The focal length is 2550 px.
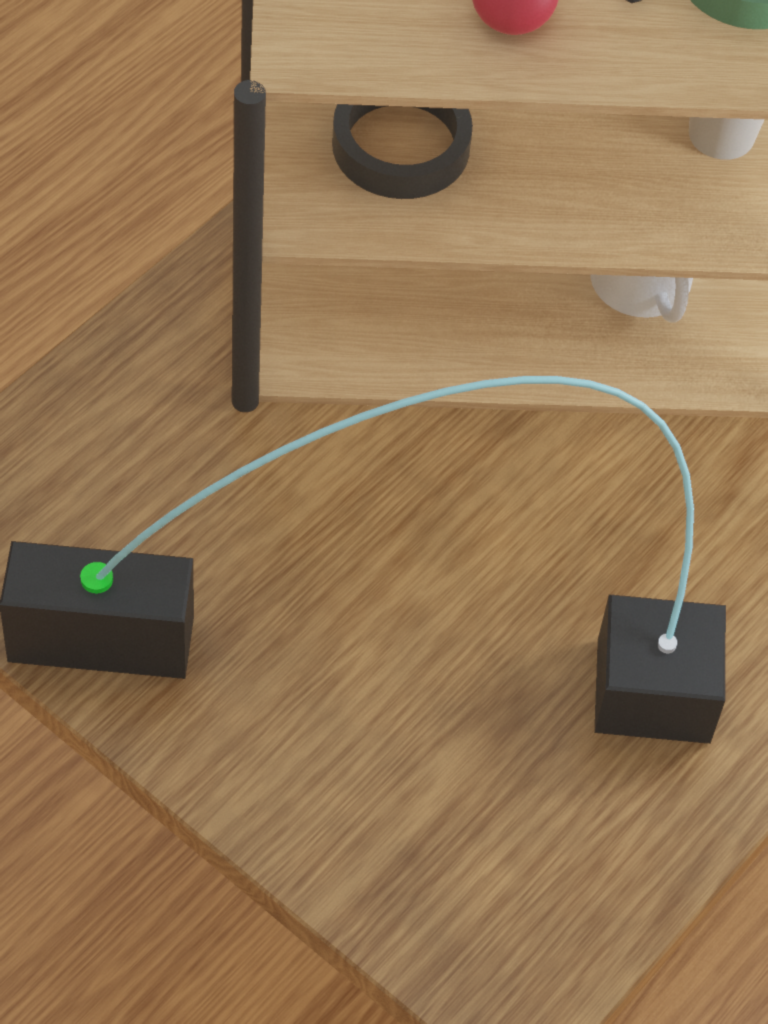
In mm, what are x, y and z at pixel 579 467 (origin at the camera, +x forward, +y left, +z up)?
(1873, -143, 33)

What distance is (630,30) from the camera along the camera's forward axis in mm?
1654

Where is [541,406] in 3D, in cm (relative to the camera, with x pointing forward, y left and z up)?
(189.4, -11.7, 7.8)

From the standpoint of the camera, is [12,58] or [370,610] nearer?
[370,610]

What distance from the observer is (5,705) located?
249.4 centimetres

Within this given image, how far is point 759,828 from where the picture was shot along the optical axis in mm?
1721

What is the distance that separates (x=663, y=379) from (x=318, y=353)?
0.259 m

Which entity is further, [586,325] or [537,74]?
[586,325]

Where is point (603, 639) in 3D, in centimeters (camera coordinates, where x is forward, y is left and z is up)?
(174.8, -15.0, -8.7)

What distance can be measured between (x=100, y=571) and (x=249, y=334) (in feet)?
0.719

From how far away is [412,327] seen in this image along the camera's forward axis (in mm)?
1925

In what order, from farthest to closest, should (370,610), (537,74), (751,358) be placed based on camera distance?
(751,358), (370,610), (537,74)

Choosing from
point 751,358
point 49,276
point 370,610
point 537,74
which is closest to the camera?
point 537,74

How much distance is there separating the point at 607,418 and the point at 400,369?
6.23 inches

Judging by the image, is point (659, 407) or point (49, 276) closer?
point (659, 407)

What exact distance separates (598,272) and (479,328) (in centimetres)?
18.6

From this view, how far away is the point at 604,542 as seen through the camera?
1839 mm

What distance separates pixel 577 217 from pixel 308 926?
0.523 meters

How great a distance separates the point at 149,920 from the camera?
238.0 cm

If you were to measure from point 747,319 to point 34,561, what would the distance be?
59.1 centimetres

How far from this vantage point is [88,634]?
1.716 metres

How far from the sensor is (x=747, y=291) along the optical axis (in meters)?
1.961

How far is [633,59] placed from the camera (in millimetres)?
1640
